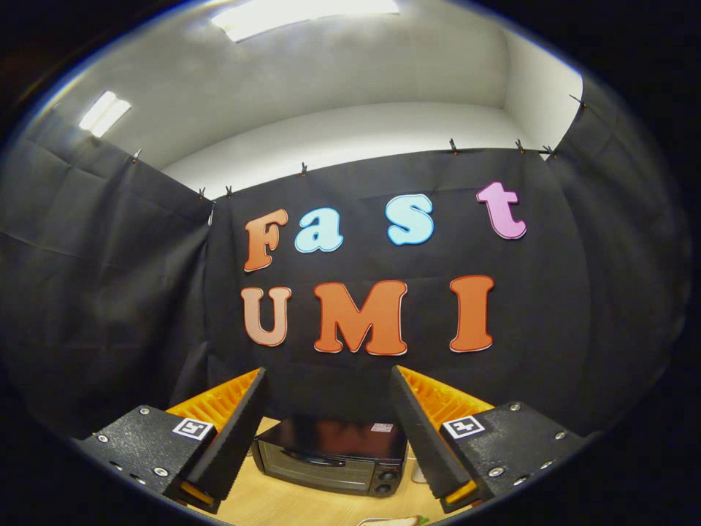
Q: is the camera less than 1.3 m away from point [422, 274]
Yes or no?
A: yes
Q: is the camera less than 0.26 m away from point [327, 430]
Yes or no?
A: no
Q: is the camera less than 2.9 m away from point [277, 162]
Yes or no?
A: yes
